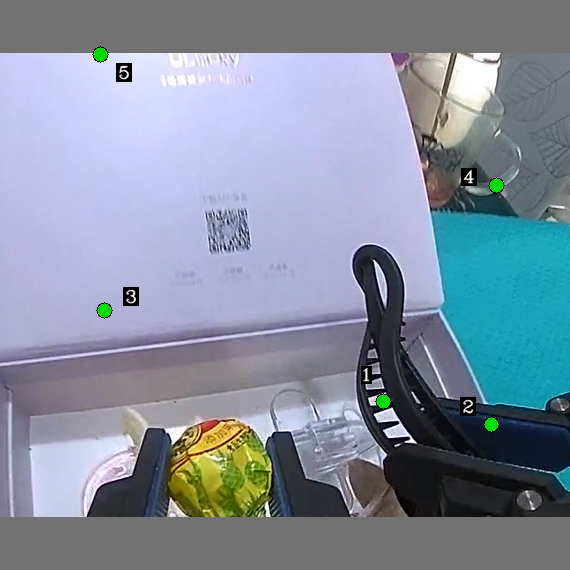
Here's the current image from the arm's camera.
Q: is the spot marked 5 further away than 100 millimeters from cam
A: Yes
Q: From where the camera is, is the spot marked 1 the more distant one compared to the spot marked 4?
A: No
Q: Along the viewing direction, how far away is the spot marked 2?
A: Looks like 133 millimeters.
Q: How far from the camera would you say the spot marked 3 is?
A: Estimated at 182 millimeters.
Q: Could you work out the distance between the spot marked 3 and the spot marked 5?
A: Roughly 124 millimeters in a straight line.
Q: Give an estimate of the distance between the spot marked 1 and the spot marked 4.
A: Roughly 303 millimeters.
